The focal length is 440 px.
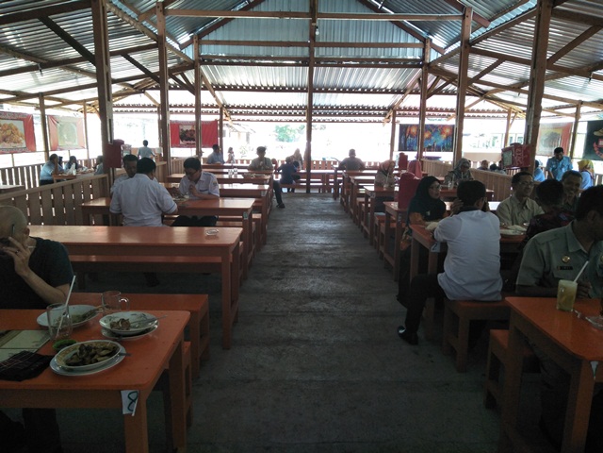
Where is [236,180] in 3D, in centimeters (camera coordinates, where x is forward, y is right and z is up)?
(812, -118, 84)

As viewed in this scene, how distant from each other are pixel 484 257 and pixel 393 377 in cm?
103

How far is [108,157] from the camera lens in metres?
5.95

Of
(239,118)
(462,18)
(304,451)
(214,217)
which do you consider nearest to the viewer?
(304,451)

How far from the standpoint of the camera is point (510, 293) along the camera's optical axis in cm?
331

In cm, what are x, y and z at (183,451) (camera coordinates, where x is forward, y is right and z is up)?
(219, -58, -111)

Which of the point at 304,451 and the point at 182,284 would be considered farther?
the point at 182,284

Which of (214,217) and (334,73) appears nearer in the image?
(214,217)

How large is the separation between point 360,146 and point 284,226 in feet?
64.3

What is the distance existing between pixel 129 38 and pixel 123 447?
28.7 feet

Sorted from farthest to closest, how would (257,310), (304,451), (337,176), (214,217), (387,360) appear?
(337,176) → (214,217) → (257,310) → (387,360) → (304,451)

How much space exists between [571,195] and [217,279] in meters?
3.69

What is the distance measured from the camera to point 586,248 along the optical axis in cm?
239

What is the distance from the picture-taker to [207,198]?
526 centimetres

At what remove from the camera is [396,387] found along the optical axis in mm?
2893

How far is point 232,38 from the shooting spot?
1227 cm

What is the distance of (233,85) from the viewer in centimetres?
1381

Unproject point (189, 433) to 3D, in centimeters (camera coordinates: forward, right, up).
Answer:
(241, -61, -112)

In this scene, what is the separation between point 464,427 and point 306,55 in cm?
1181

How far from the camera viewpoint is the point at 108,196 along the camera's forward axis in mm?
6191

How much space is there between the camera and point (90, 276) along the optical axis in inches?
195

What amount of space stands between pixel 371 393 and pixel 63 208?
13.4 feet

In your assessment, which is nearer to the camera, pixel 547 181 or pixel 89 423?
pixel 89 423
